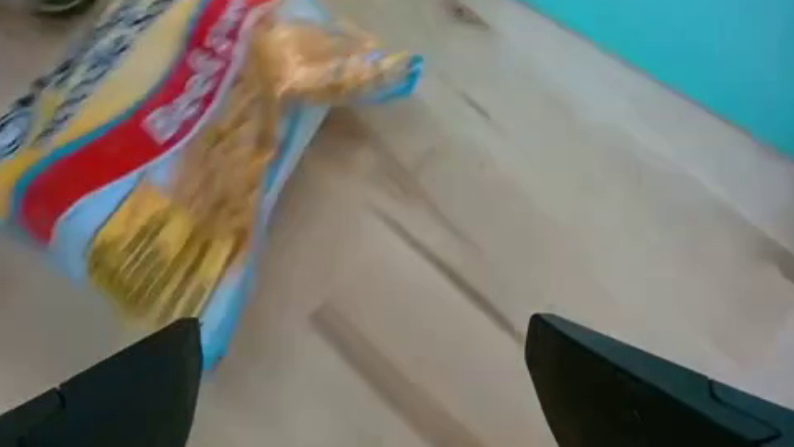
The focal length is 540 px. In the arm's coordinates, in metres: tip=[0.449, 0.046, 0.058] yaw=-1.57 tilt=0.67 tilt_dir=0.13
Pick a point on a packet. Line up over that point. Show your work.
Packet: pixel (127, 166)
Where the gripper would land: (381, 371)
Error right in the picture ≈ -0.066 m
Error up in the picture ≈ 0.050 m
Picture right, in the arm's axes = (cos(yaw), sin(yaw)) = (cos(-1.57), sin(-1.57)) = (0.001, -1.000)
Picture up, in the arm's axes = (-sin(yaw), cos(yaw)) = (1.000, 0.001)
Move = error right × picture right + error up × picture up = -0.066 × (0.001, -1.000) + 0.050 × (1.000, 0.001) = (0.050, 0.066) m
Goal = tip + move = (0.449, 0.046) + (0.050, 0.066) = (0.499, 0.112) m
Length of the move = √(0.050² + 0.066²) = 0.083 m
Already lined up (within 0.02 m)? 0.083 ≥ 0.02, so no
